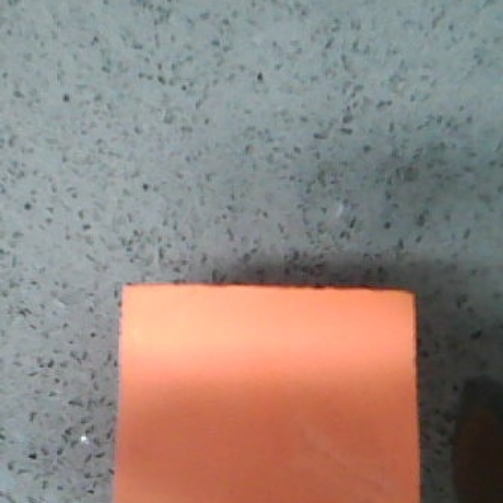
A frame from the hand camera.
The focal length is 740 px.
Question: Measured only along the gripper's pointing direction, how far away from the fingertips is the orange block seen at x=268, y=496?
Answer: 18 mm

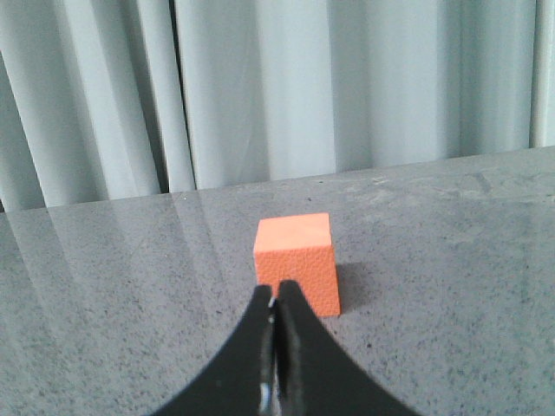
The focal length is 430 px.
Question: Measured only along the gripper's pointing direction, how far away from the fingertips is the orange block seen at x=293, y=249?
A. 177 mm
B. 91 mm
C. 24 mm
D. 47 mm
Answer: A

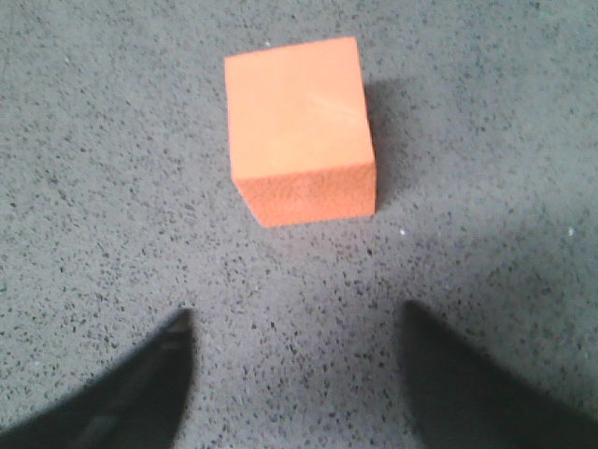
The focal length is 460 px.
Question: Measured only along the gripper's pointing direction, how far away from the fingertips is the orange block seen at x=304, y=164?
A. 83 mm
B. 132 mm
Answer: A

